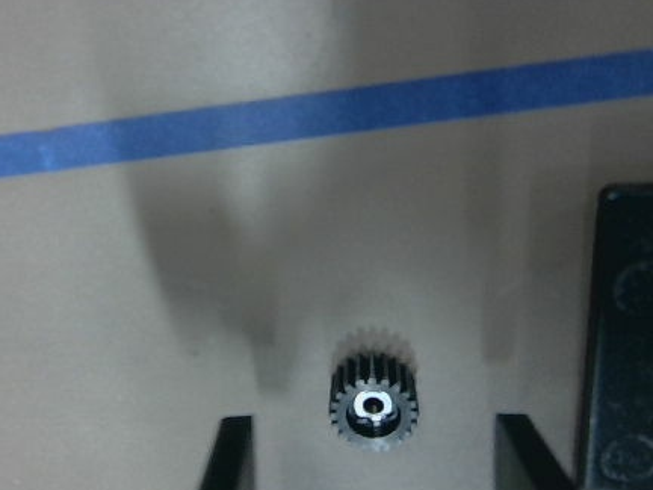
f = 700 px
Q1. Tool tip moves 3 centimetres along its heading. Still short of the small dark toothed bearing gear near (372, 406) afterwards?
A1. No.

